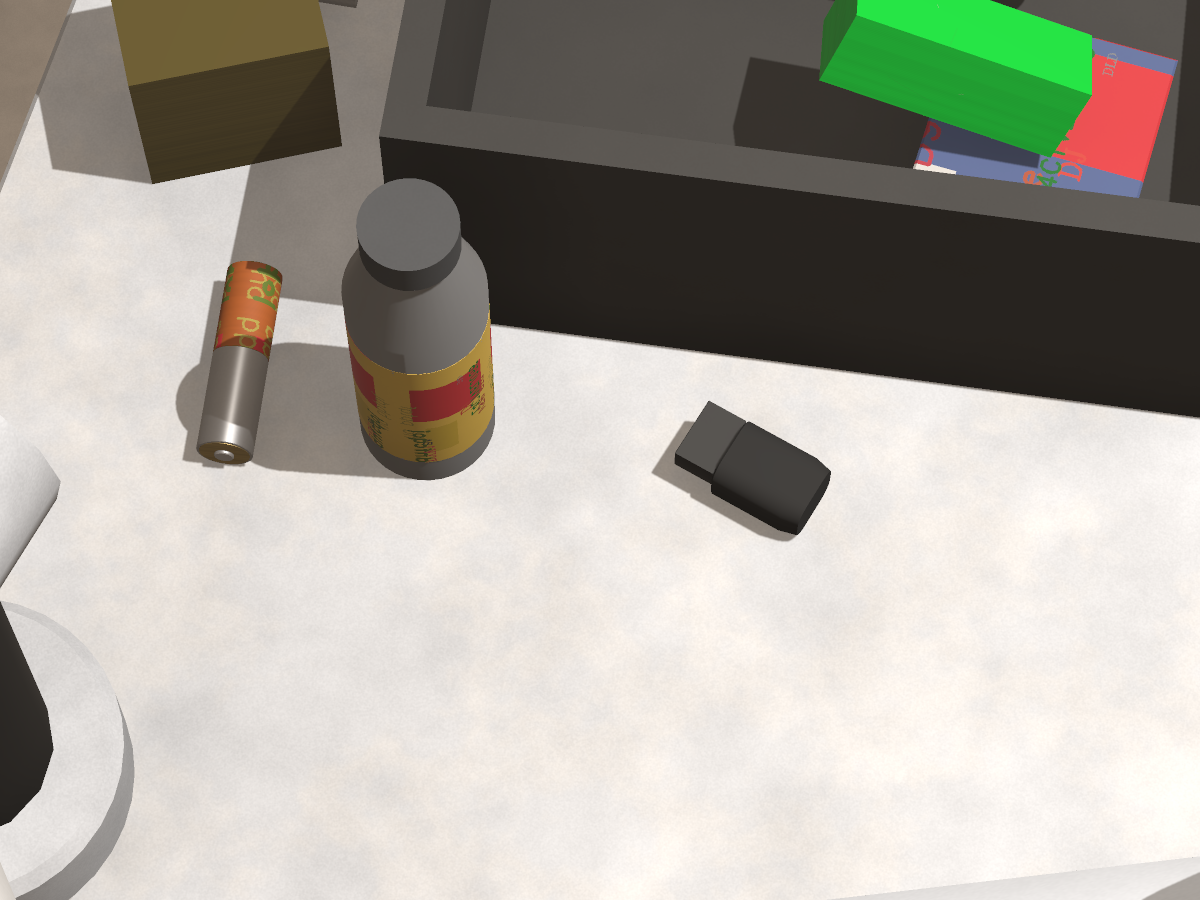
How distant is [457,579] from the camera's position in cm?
108.8

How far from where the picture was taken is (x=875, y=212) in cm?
101.4

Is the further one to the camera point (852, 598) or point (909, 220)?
point (852, 598)

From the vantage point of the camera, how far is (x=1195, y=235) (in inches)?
39.50

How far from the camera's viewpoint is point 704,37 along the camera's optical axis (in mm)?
1163

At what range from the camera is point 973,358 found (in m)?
1.095

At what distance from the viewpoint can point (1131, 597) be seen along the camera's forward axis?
3.565ft

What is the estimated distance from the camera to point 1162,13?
1.168 metres

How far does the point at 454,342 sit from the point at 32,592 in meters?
0.172

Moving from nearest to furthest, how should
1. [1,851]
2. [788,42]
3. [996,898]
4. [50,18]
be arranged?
1. [996,898]
2. [1,851]
3. [788,42]
4. [50,18]

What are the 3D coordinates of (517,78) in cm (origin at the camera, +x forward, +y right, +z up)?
(115.7, -2.8, 12.6)

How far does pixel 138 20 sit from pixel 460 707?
0.795 feet

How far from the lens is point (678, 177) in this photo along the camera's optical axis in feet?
3.319

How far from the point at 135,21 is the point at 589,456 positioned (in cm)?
20.1

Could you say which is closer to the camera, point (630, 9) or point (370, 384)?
point (370, 384)

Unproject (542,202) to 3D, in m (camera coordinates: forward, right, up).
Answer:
(1.039, -0.017, 0.075)

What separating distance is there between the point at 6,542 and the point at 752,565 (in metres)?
0.296
